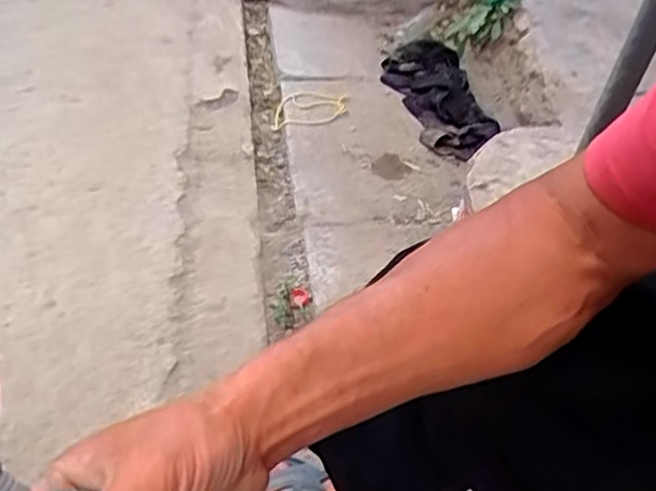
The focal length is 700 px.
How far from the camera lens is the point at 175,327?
1162mm

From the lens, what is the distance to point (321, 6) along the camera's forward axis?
7.362ft

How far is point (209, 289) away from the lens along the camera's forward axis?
4.070 ft

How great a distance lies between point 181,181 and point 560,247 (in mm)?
1177

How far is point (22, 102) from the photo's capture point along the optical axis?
5.663 feet

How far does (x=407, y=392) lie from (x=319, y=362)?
6.0 centimetres

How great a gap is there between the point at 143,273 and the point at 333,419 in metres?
0.91

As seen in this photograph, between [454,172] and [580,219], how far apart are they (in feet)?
3.89

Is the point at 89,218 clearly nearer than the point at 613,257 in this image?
No

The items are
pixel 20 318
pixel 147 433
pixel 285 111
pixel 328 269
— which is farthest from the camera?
pixel 285 111

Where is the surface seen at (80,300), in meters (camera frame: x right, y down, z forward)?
(-0.416, 0.093, 1.173)

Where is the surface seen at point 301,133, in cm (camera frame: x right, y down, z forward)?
(-6.2, -26.6, 165.0)

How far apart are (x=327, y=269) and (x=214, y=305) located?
0.22m

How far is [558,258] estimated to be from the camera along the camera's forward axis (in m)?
0.39

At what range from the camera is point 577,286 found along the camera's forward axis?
1.298ft

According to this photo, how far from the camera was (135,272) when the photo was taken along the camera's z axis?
1212 mm

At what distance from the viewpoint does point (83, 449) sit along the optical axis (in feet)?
1.05

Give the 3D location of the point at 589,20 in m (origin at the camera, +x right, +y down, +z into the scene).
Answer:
(0.662, -0.569, 1.762)

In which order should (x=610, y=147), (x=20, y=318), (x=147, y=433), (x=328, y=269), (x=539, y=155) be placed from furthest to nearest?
(x=328, y=269)
(x=20, y=318)
(x=539, y=155)
(x=610, y=147)
(x=147, y=433)

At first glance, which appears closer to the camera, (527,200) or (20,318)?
(527,200)

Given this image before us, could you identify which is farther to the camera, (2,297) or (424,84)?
(424,84)

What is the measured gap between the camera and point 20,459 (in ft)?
3.11

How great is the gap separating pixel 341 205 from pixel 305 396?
1.12 meters
